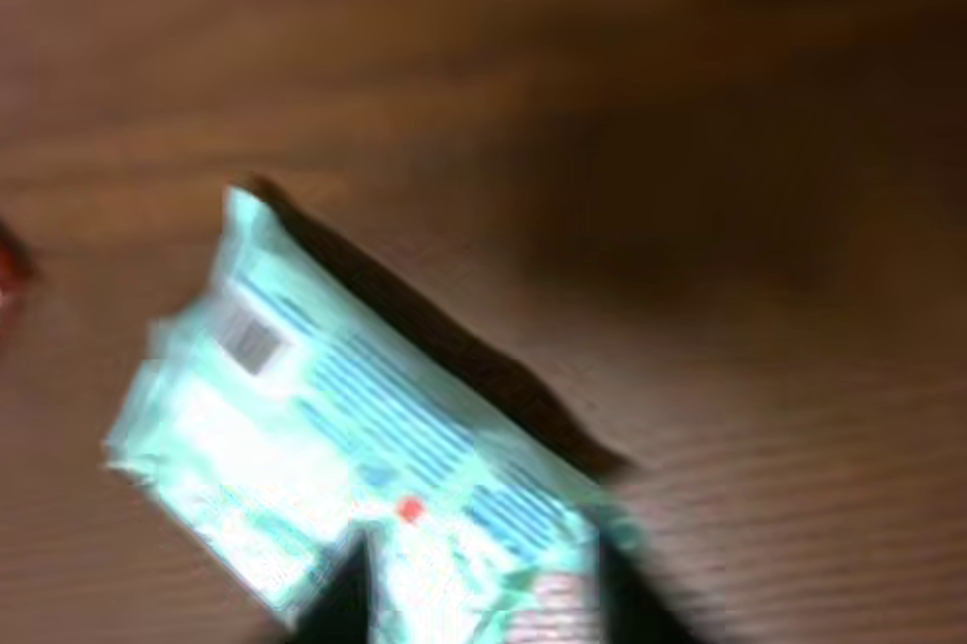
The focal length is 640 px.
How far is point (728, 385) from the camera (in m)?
0.154
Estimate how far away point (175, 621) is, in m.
0.188
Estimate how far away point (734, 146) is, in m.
0.150
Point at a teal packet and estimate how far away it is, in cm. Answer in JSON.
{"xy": [301, 434], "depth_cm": 15.7}
